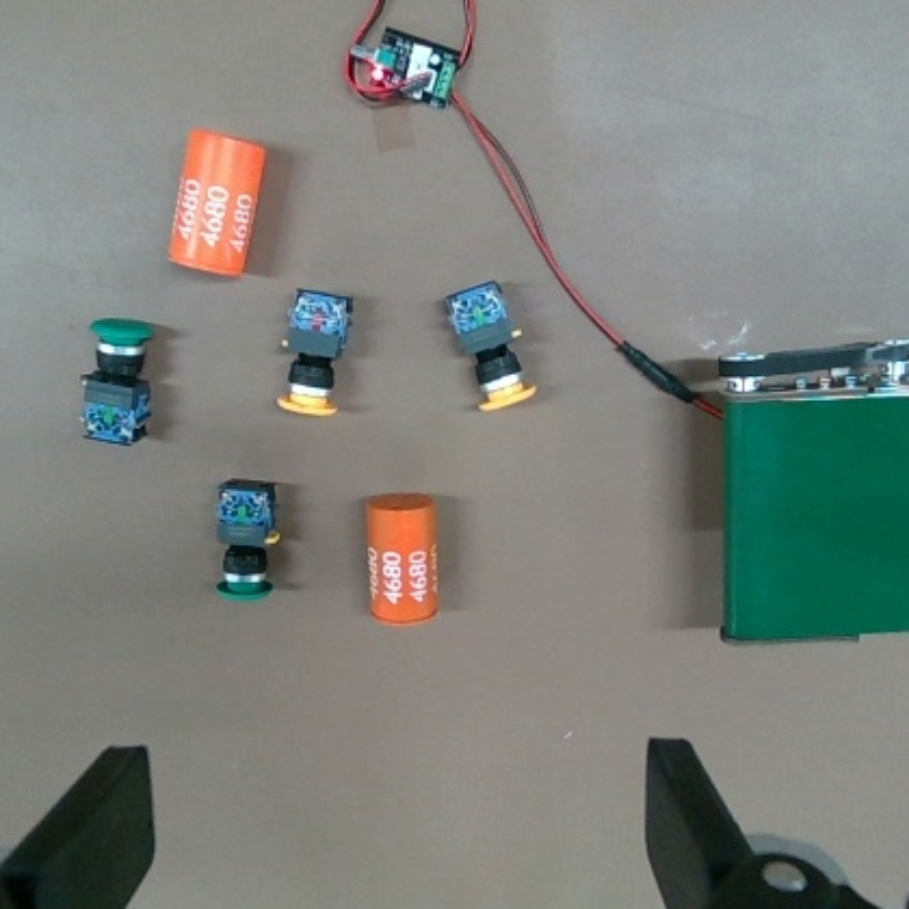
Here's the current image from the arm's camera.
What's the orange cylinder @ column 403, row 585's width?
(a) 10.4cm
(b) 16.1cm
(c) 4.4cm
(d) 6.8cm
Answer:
c
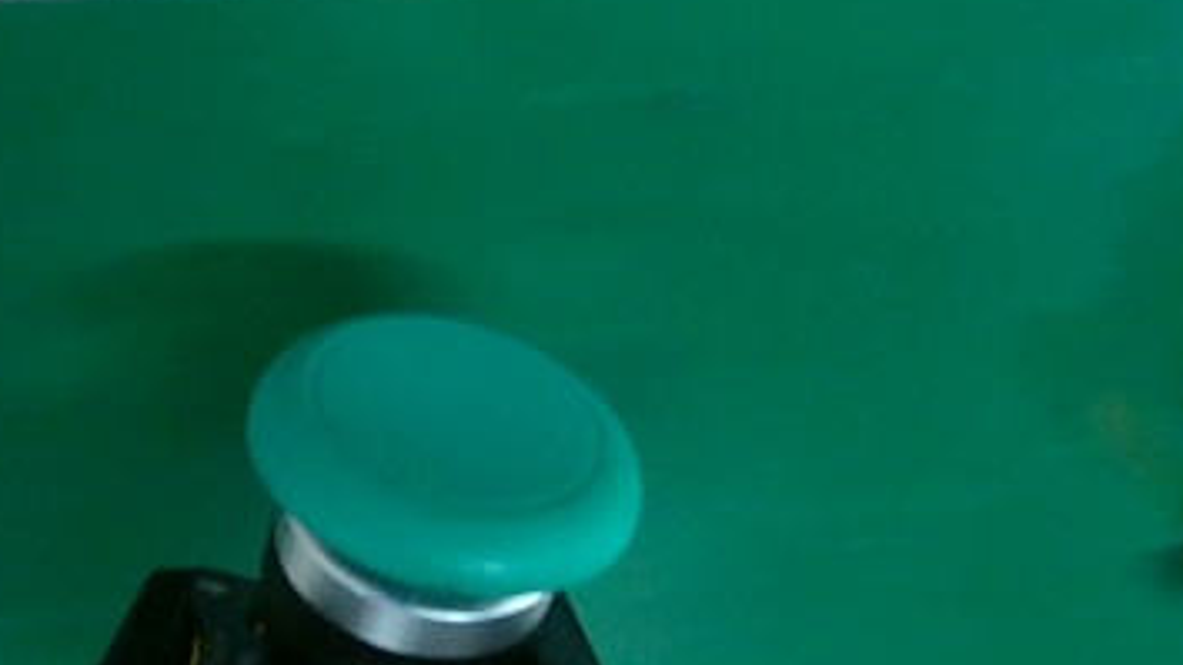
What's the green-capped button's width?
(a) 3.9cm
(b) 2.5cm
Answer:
a
